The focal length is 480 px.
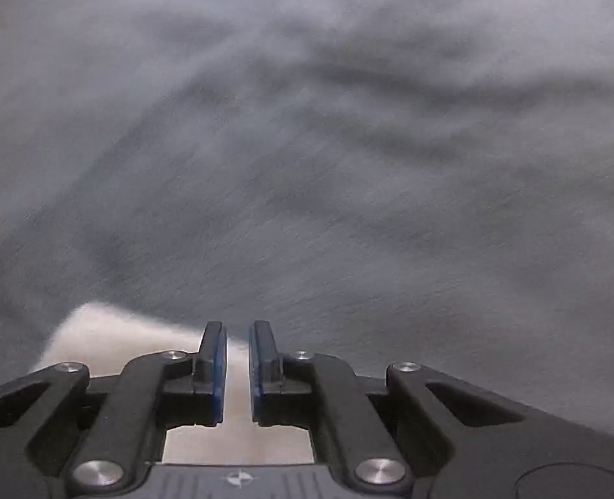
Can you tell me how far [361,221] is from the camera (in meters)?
0.274

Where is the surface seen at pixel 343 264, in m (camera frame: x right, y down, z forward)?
(0.020, 0.008, 0.257)

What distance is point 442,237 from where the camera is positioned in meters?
0.267

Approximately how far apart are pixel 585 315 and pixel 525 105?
183 mm

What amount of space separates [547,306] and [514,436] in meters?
0.191

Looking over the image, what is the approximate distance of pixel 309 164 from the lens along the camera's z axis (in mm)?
302

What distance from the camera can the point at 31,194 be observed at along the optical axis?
0.937 feet

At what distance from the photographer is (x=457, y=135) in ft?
1.043

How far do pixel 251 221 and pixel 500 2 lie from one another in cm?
40.3

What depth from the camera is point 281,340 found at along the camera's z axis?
0.229 meters

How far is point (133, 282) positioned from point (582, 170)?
11.96 inches

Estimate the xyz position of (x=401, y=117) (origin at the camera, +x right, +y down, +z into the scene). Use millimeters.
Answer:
(69, -92, 329)

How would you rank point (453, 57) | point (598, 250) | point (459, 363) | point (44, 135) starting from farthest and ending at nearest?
point (453, 57) → point (44, 135) → point (598, 250) → point (459, 363)

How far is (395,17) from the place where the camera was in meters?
0.422

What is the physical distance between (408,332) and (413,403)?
14.9 cm

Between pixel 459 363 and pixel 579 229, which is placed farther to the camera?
pixel 579 229

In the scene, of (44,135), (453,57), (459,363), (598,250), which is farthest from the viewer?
(453,57)

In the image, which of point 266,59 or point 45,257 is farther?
point 266,59

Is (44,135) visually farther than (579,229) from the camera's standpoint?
Yes

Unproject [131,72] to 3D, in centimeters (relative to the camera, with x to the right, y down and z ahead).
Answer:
(-14.8, -15.1, 37.1)

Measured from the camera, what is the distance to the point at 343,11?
429 mm

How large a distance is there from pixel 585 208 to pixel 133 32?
0.424 meters

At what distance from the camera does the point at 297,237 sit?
0.876ft
